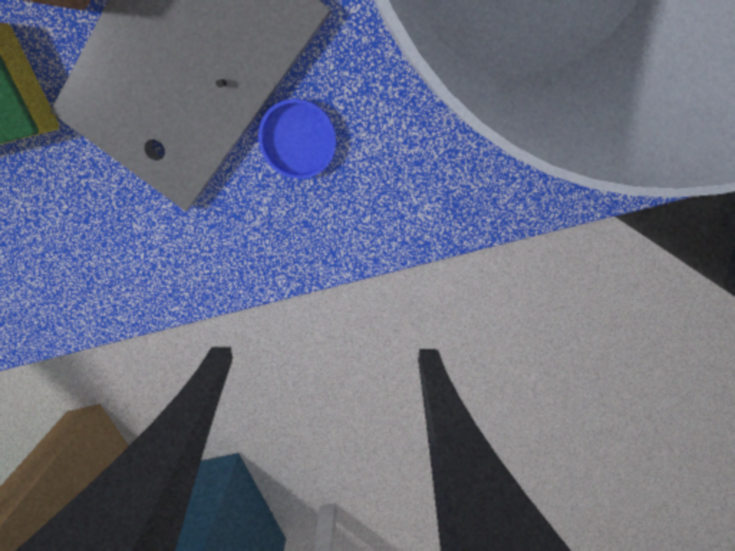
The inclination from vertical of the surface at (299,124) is 90 degrees.
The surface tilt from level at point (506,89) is 75 degrees.
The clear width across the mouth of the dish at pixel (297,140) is 5.0 cm.
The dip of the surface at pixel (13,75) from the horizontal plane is 88 degrees.
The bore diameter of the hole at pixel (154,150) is 1.5 cm.
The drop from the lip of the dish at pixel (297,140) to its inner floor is 0.8 cm.
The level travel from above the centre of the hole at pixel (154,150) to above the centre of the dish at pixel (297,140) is 10.2 cm.
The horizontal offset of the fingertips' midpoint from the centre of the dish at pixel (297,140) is 4.9 cm.
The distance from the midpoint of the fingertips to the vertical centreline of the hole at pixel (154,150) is 14.6 cm.
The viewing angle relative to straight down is 25 degrees.
